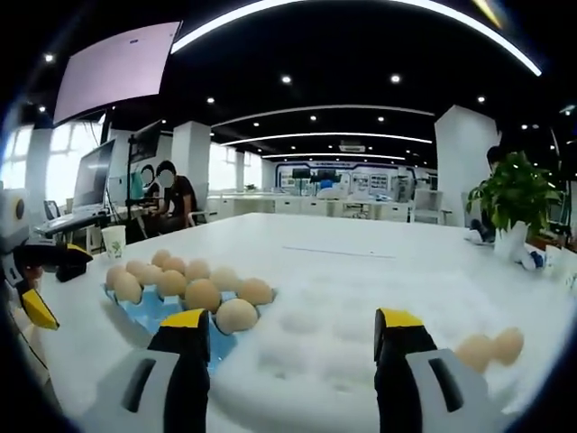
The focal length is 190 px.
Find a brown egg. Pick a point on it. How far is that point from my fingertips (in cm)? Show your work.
Where the fingertips would meet: pixel (307, 301), depth ≈ 12.8 cm
Brown egg: pixel (255, 290), depth ≈ 19.5 cm
Ahead = object depth - fingertip depth = 19.5 - 12.8 = 6.7 cm
Right of the fingertips ≈ -5.0 cm
Down from the fingertips ≈ 1.7 cm
Total distance = √(ahead² + right² + down²) = √(6.7² + (-5.0)² + 1.7²) = 8.5 cm
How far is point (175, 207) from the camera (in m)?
1.882
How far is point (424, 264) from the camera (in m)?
0.359
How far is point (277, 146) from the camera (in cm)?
538.6
